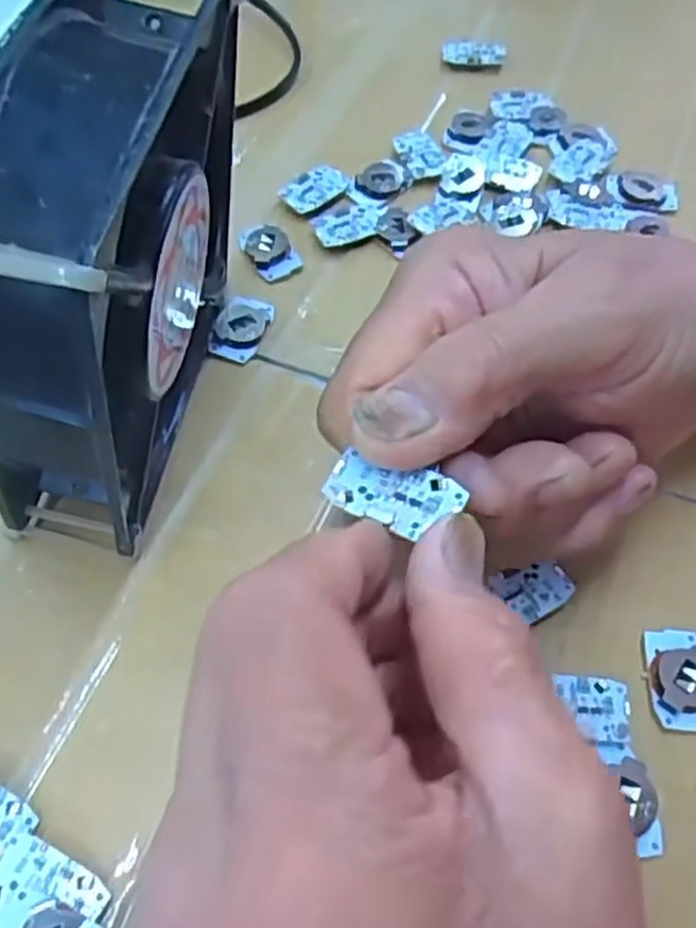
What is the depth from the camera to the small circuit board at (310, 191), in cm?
32.5
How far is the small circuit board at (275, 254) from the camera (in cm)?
30.9
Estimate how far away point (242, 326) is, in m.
0.287
